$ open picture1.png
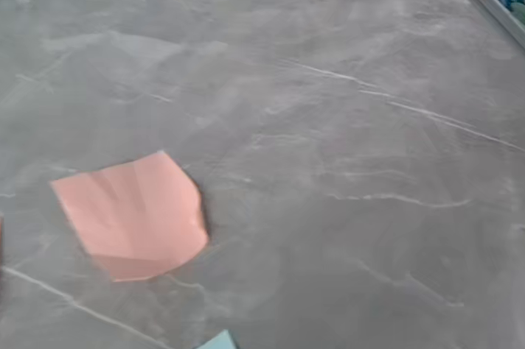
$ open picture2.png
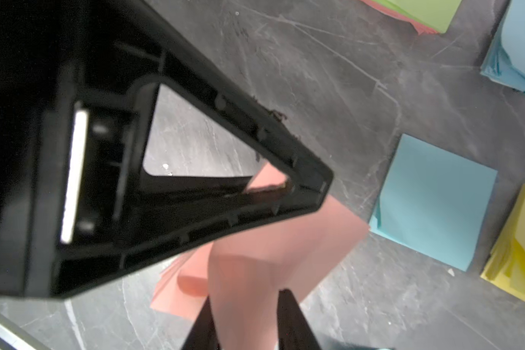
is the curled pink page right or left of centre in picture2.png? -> Right
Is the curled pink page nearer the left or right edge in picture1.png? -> Left
